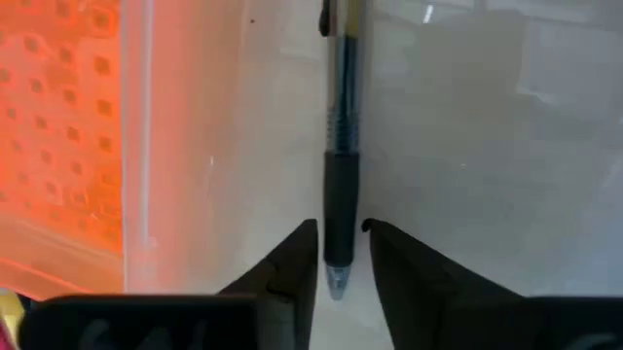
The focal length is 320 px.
Does the black pen at [342, 146] lie closer than 1.4 cm to the tips of the claw? Format: JSON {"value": false}
